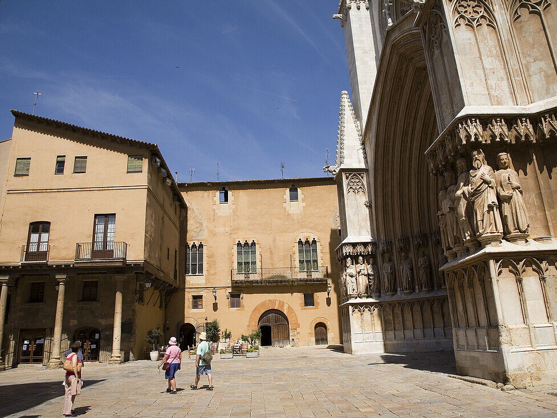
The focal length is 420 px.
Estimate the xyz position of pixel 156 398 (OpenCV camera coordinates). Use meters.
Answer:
(-2.58, 4.01, 8.78)

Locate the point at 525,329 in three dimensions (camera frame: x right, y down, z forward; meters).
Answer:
(4.58, 2.24, 7.81)

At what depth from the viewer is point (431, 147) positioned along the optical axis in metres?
10.0

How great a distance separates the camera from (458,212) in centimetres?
899

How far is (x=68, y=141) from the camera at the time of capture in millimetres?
22928

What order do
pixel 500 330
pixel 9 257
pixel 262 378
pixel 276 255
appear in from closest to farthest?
pixel 500 330 → pixel 262 378 → pixel 9 257 → pixel 276 255

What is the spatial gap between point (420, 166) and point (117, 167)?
1535 cm

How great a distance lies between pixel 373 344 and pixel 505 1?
13.2 metres

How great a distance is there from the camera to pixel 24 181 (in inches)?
872

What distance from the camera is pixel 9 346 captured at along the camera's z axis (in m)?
21.0

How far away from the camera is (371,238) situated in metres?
18.8

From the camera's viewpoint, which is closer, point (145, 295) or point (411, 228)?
point (411, 228)

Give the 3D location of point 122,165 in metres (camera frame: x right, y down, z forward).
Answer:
(-8.41, -2.33, 22.33)

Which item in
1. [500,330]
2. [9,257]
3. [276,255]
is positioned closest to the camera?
[500,330]

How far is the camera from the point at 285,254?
1171 inches

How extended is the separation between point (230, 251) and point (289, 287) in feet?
16.1

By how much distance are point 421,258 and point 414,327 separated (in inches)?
107

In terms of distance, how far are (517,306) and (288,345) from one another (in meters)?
21.5

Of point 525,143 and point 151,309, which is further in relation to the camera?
point 151,309

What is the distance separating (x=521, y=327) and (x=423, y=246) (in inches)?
351

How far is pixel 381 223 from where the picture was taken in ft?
60.7

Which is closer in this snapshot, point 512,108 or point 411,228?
point 512,108

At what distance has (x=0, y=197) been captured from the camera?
22269 mm
